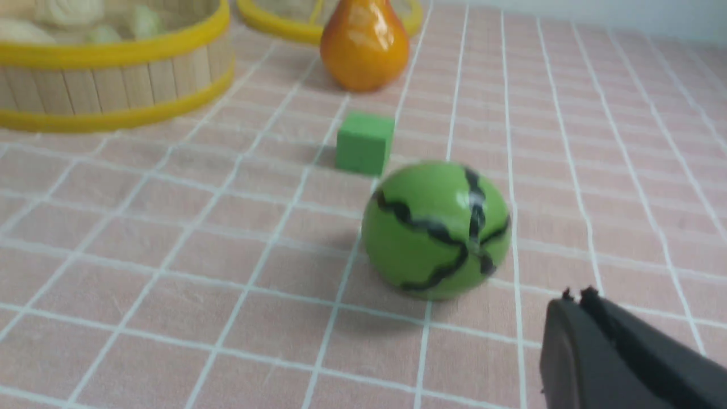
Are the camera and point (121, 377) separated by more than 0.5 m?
Nope

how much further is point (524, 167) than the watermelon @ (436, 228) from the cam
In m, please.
0.169 m

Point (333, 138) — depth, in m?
0.406 m

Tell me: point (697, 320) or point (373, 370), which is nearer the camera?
Point (373, 370)

